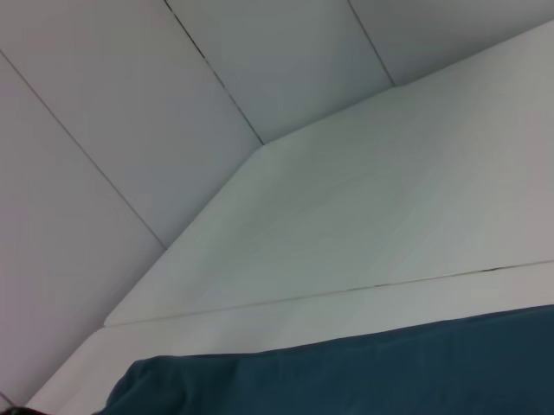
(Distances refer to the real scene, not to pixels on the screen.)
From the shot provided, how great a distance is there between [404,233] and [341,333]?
141 mm

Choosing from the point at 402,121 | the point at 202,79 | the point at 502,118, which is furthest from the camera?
the point at 202,79

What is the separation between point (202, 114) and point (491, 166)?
2.436 ft

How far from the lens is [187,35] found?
1.174 m

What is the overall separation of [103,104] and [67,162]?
0.140m

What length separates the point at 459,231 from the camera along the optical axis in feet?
1.653

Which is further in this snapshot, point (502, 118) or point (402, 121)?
point (402, 121)

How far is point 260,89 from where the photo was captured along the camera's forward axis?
3.880ft

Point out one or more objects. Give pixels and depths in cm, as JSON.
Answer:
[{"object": "teal cloth", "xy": [363, 373], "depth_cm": 42.1}]

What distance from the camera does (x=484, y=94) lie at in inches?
29.36

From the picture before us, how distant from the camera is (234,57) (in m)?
1.159

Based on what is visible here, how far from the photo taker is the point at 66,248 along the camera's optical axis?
0.913 metres

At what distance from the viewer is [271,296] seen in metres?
0.622

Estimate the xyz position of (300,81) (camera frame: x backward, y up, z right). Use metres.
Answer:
(-1.121, 0.275, 0.040)

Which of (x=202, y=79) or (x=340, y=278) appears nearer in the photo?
(x=340, y=278)

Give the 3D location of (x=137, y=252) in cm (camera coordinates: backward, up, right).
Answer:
(-100.9, -8.2, -27.7)

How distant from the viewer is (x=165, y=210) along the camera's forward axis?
3.505 ft

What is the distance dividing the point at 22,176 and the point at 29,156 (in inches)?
1.48
